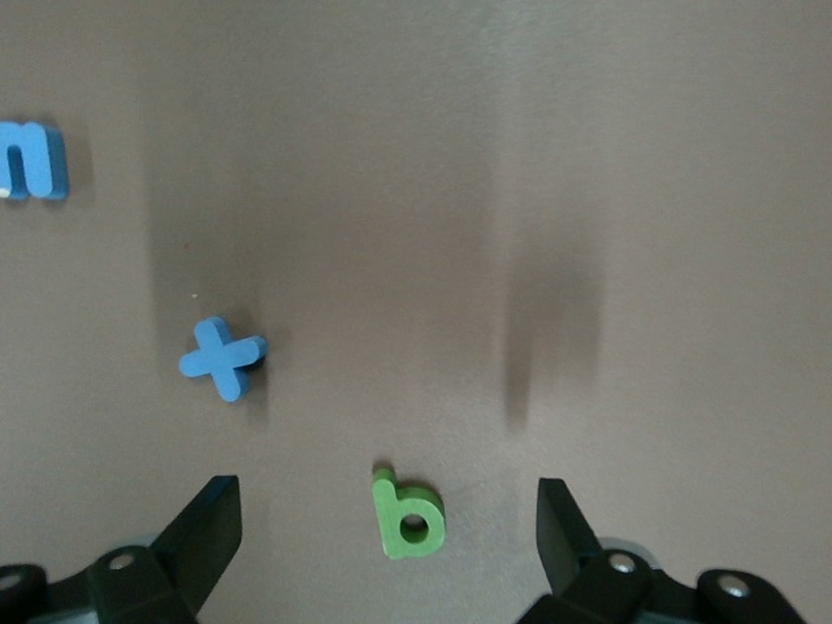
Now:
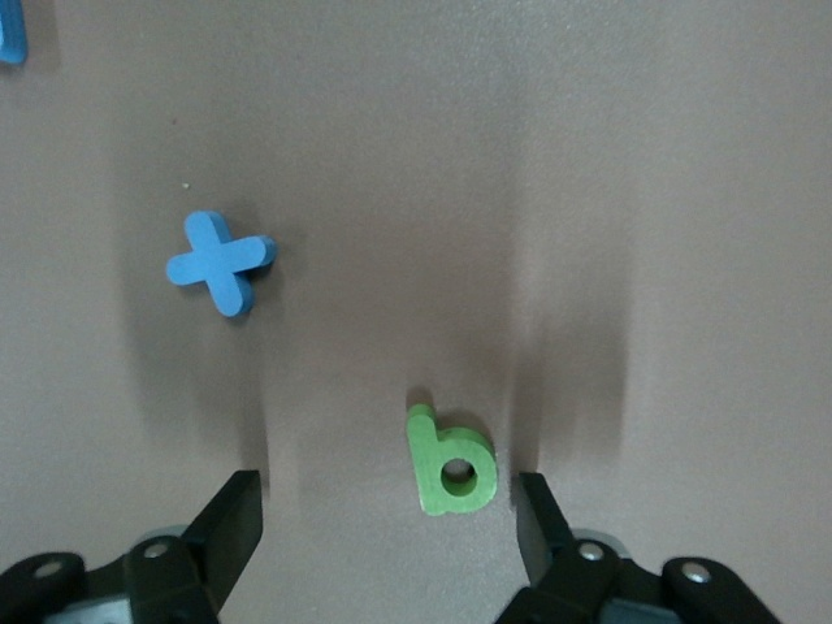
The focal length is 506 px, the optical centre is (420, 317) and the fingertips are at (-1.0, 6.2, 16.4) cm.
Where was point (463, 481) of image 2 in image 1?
[418, 531]
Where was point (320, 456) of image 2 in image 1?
[302, 510]
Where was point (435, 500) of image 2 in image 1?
[395, 547]
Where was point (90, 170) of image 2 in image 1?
[117, 284]
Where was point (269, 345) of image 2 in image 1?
[260, 424]
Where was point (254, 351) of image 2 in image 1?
[248, 429]
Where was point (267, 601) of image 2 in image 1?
out of view
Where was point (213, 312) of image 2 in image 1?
[217, 399]
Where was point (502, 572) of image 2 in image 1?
[452, 603]
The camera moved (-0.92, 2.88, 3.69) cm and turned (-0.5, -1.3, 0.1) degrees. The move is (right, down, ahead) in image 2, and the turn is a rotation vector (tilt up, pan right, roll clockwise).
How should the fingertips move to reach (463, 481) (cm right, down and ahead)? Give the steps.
Match in image 1: (418, 531)
Lens distortion: small
Without the rotation = (418, 531) rotated by (0.5, 1.3, -0.1) degrees = (430, 526)
Disparity in y = 526 − 481 = 45 px
Pixels from centre = 526 − 317 = 209 px
Depth = (focal length × move down − pixels from centre × move ahead) / disparity = (506 × 2.88 − 209 × 3.69) / 45 = (1457.28 − 771.21) / 45 = 686.07 / 45 = 15.2 cm
Right of the camera = (x − centre x) × depth / focal length = (463 − 420) × 15.2 / 506 = 1.3 cm
Down from the camera = (y − centre y) × depth / focal length = (481 − 317) × 15.2 / 506 = 4.9 cm
From the fingertips = (right, down, depth) − fingertips = (1.3, 4.9, 15.2) − (-1.0, 6.2, 16.4) = (2.3, -1.3, -1.2) cm
Would the fingertips close on that exact spot? maybe
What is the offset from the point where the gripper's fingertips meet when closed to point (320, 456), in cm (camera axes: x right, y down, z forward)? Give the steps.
Match in image 1: (302, 510)
Lens distortion: small
Without the rotation = (302, 510) rotated by (0.5, 1.3, -0.1) degrees = (315, 504)
Disparity in y = 504 − 456 = 48 px
Pixels from centre = 504 − 317 = 187 px
Depth = (focal length × move down − pixels from centre × move ahead) / disparity = (506 × 2.88 − 187 × 3.69) / 48 = (1457.28 − 690.03) / 48 = 767.25 / 48 = 16.0 cm
Right of the camera = (x − centre x) × depth / focal length = (320 − 420) × 16.0 / 506 = -3.2 cm
Down from the camera = (y − centre y) × depth / focal length = (456 − 317) × 16.0 / 506 = 4.4 cm
From the fingertips = (right, down, depth) − fingertips = (-3.2, 4.4, 16.0) − (-1.0, 6.2, 16.4) = (-2.2, -1.8, -0.4) cm
Would the fingertips close on that exact spot? no
